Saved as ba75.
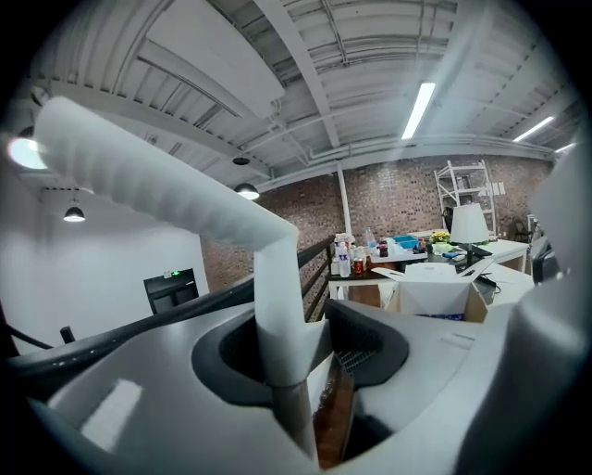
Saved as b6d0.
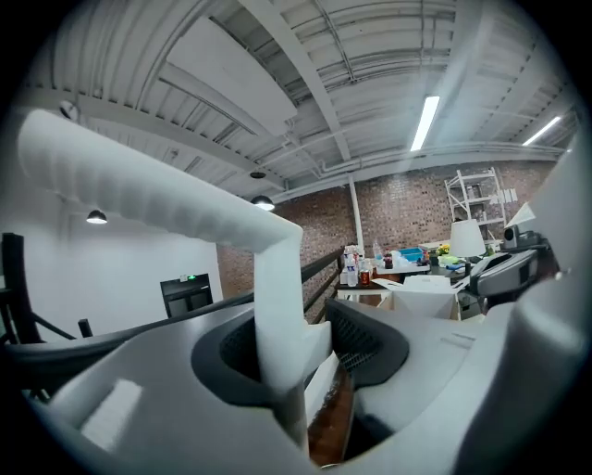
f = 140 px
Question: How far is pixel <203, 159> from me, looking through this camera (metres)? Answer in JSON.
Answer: {"result_m": 2.38}

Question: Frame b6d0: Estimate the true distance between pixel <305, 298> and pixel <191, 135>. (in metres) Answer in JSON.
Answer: {"result_m": 4.32}

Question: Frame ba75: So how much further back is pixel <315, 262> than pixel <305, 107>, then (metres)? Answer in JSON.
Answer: {"result_m": 1.63}

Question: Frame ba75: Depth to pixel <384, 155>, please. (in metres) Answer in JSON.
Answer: {"result_m": 2.53}

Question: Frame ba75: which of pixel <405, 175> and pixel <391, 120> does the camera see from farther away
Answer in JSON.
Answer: {"result": "pixel <405, 175>"}

